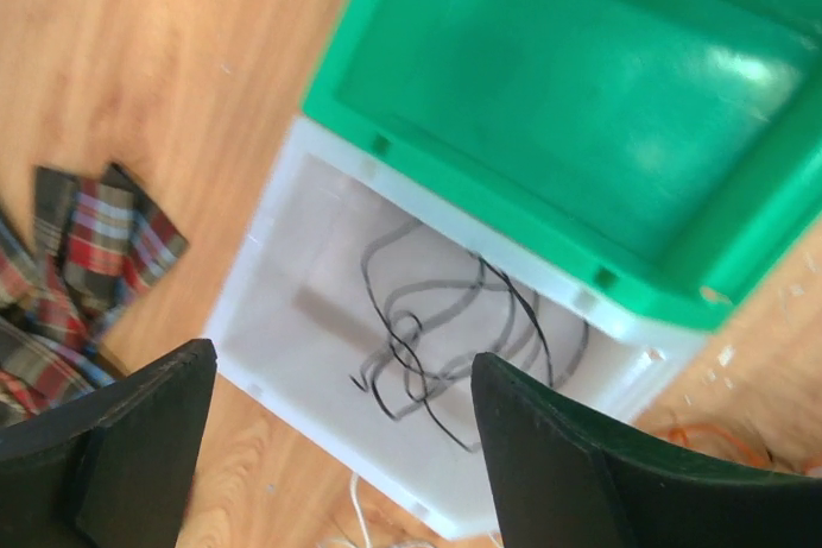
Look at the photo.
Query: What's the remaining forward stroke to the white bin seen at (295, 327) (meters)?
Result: about 0.076 m
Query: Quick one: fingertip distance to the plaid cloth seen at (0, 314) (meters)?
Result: about 0.340 m
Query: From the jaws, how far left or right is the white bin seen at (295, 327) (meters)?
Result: left: 0.026 m
